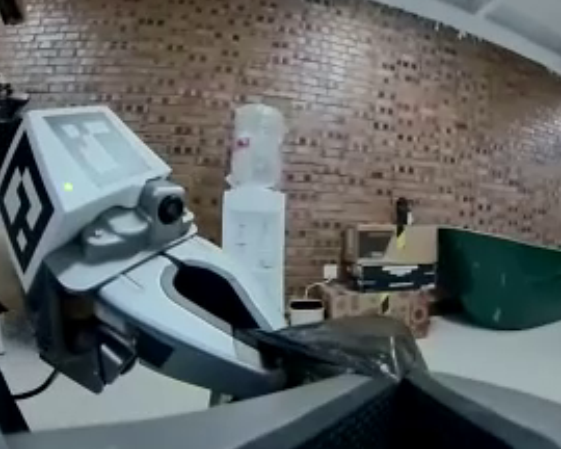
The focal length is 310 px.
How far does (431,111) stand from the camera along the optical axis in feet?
6.937

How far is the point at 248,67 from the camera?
202.1 cm

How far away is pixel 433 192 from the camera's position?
212.3 centimetres

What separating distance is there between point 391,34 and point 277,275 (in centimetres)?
195.7

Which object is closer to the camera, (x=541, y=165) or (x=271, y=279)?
(x=271, y=279)

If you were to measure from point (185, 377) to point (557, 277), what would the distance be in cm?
230.8

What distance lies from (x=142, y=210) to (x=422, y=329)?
1860mm

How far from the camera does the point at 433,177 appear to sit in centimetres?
212.1

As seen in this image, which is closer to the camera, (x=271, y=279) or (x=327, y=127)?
(x=271, y=279)

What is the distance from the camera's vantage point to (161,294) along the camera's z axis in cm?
17.8

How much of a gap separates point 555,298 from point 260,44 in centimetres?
269.5

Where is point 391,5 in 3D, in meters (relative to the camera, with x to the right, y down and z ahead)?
(0.746, -1.757, 2.069)

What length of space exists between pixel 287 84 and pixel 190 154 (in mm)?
769

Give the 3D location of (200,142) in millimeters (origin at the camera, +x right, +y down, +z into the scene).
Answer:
(-509, -497, 2015)

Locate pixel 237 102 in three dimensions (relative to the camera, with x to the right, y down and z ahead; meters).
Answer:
(-0.299, -0.764, 2.023)

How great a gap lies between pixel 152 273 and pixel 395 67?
7.948 feet

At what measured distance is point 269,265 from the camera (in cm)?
162.4

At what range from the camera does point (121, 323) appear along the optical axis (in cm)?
16.3

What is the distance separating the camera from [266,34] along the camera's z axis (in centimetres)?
202.1

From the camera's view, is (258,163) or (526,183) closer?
(258,163)

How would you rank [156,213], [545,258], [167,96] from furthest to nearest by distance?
[167,96] → [545,258] → [156,213]

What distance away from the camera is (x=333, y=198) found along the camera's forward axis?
2080 mm

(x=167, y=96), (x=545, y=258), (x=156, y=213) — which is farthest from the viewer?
(x=167, y=96)
